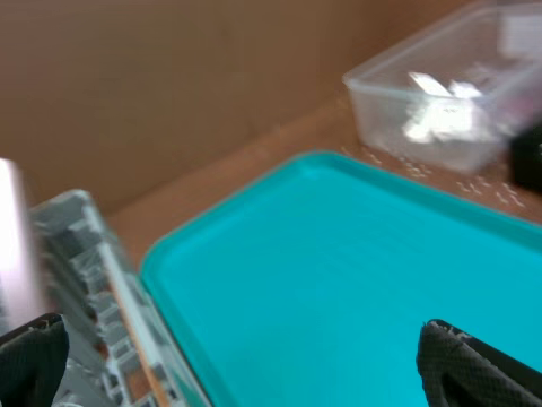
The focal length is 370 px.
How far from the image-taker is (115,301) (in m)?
0.391

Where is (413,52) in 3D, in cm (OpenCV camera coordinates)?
(21.0, -22.2, 55.4)

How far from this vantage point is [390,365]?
0.281 meters

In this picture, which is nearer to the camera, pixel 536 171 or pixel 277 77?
pixel 536 171

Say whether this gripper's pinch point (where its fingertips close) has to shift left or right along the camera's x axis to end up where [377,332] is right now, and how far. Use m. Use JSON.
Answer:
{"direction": "right", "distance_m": 0.094}

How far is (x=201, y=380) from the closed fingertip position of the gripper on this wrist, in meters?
0.249

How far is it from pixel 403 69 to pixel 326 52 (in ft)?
0.602

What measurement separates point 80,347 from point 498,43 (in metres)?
0.724

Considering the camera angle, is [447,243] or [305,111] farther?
[305,111]

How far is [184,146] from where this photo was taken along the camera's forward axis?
61.3 cm

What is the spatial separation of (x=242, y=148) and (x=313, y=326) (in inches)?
15.62

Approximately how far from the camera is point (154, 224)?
526mm

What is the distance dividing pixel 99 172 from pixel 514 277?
1.760 feet

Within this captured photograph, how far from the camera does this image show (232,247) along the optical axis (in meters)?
0.439

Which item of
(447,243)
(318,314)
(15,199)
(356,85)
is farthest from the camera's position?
(356,85)

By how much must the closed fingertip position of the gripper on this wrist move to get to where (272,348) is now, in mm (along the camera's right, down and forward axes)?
(9, 91, 221)

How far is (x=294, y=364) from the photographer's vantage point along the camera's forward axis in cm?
30.0

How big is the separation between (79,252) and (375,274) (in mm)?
374

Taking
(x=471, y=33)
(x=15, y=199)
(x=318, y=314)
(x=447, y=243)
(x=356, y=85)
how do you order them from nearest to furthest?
(x=15, y=199) → (x=318, y=314) → (x=447, y=243) → (x=356, y=85) → (x=471, y=33)

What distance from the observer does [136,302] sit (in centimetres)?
26.0

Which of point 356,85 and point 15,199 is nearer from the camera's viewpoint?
point 15,199

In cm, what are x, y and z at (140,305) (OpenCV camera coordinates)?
(-9.6, 7.5, 26.2)

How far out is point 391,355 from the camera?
286 mm

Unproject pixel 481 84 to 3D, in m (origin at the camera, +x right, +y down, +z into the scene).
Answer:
(0.331, -0.188, 0.599)

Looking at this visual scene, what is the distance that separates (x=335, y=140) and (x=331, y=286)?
0.292 metres

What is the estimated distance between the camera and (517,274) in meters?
0.316

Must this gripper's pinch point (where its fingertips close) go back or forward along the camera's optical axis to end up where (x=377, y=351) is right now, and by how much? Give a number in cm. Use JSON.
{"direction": "forward", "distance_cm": 19.8}
